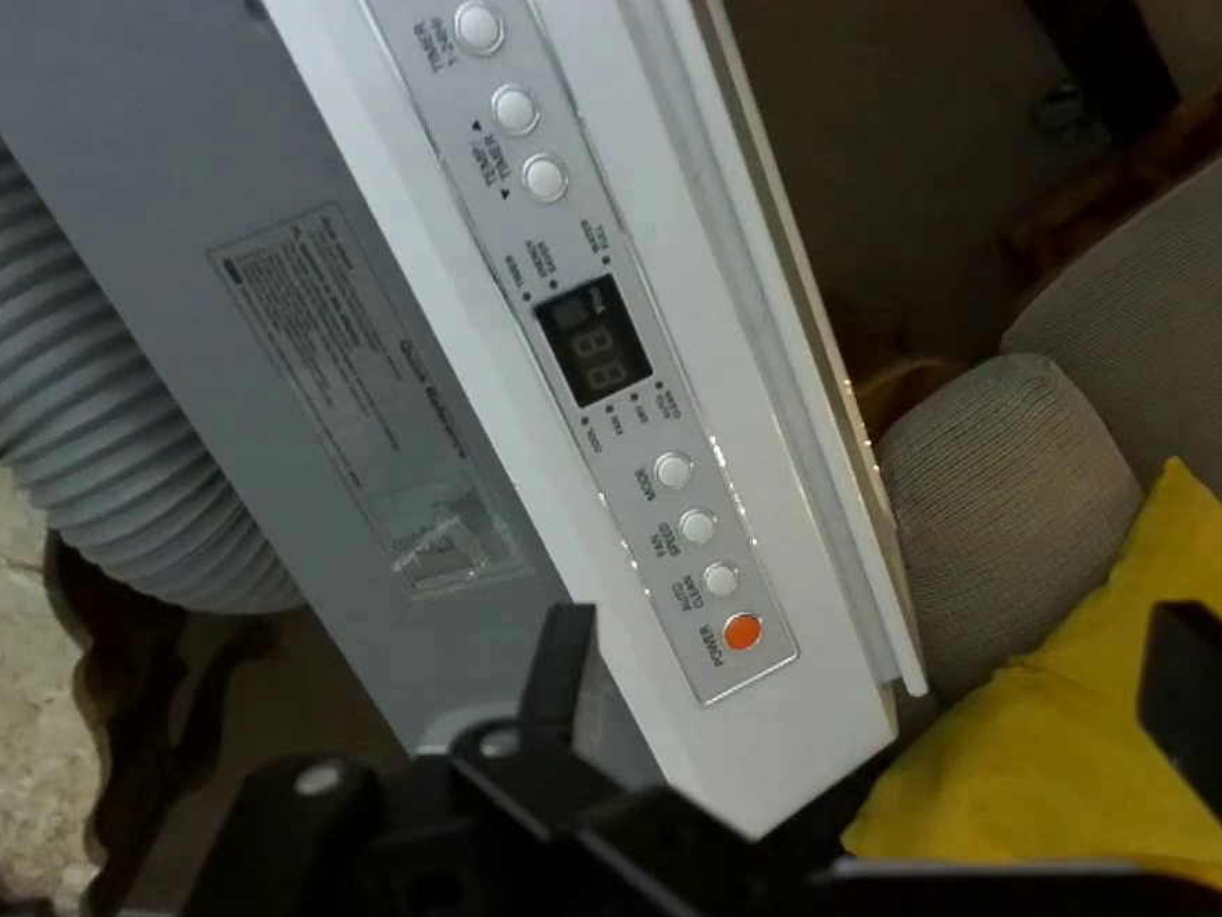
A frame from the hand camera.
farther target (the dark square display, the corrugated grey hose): The corrugated grey hose.
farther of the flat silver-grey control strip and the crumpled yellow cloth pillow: The crumpled yellow cloth pillow.
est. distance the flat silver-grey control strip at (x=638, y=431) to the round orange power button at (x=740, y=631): 3.8 inches.
